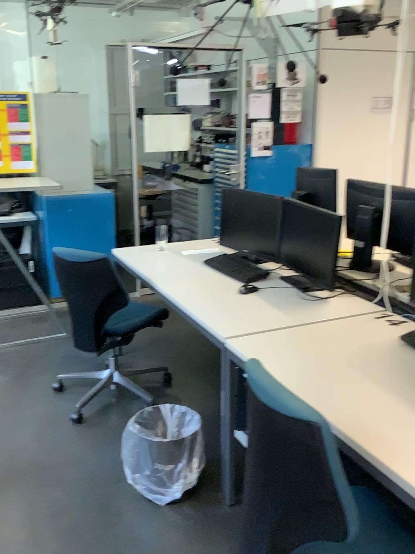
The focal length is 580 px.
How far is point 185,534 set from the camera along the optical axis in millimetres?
2267

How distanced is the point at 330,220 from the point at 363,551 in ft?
5.05

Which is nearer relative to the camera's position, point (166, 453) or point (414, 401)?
point (414, 401)

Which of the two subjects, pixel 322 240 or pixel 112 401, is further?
pixel 112 401

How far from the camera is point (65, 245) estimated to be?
473 cm

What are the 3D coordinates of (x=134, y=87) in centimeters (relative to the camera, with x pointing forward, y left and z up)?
(462, 59, 153)

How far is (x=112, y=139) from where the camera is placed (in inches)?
190

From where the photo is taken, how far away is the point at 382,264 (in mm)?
2957

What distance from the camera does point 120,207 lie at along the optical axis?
15.8ft

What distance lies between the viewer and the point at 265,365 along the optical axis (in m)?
2.04

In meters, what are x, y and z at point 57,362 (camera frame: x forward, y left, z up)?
(3.71, 0.96, -0.55)

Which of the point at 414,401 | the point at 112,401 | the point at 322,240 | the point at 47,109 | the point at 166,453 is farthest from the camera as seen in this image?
the point at 47,109

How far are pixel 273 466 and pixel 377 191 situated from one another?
2.10m

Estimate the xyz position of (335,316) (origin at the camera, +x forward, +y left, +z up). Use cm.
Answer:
(253, -55, -17)

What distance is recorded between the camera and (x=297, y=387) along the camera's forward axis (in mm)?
1884

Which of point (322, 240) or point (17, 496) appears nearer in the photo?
point (17, 496)

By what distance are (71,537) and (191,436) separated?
26.5 inches

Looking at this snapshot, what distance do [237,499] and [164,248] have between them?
176cm

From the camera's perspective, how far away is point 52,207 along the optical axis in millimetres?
4633

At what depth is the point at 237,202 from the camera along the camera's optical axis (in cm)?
345

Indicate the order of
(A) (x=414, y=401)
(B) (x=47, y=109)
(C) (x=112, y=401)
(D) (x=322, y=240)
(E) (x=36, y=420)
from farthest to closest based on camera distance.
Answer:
(B) (x=47, y=109)
(C) (x=112, y=401)
(E) (x=36, y=420)
(D) (x=322, y=240)
(A) (x=414, y=401)

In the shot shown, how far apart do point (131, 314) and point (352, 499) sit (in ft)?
5.55

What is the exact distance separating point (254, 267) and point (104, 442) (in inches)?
46.4
